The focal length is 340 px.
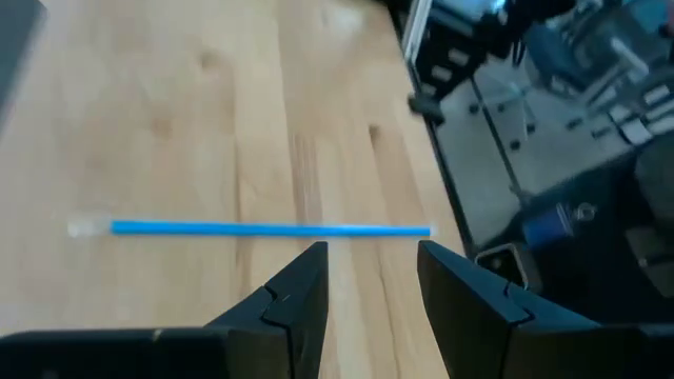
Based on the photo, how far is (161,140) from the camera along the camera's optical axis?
9.66 inches

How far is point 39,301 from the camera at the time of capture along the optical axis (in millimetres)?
173

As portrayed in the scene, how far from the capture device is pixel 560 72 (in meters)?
2.031

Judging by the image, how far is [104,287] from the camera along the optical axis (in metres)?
0.189

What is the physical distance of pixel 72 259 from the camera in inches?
7.39

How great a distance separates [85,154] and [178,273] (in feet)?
0.320

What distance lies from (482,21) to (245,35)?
494 mm

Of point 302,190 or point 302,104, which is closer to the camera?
point 302,190

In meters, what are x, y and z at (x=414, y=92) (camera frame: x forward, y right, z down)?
(0.446, 0.098, -0.132)

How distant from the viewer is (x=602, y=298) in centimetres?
51.2

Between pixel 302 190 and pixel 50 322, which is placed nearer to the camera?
pixel 50 322

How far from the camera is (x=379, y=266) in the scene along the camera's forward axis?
0.288 metres

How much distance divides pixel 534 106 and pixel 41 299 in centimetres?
311.3

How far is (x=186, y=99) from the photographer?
271 millimetres

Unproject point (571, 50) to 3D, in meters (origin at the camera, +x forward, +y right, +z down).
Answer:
(2.306, 1.582, -0.979)

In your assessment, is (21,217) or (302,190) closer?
(21,217)

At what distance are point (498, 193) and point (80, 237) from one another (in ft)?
7.031

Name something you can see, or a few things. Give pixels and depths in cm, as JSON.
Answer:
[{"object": "blue tape strip", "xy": [269, 228], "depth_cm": 25.3}]
